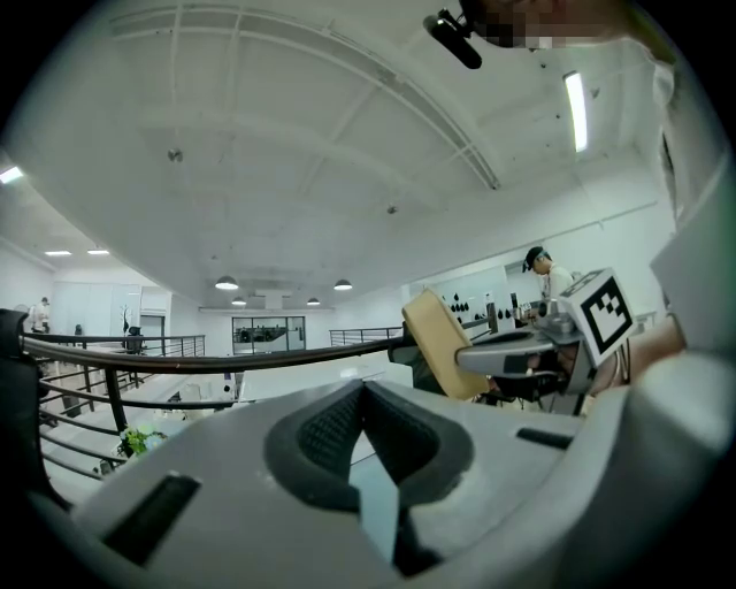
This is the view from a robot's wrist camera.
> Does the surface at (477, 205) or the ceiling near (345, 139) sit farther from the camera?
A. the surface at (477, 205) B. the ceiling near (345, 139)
A
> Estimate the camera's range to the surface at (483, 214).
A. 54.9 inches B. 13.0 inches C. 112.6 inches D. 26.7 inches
C
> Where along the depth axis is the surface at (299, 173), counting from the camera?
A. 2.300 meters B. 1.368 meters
A
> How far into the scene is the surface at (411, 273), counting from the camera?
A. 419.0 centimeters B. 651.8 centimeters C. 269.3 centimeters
A
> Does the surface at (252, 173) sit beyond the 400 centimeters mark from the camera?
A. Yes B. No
B
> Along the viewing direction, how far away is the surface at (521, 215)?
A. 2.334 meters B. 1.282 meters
A
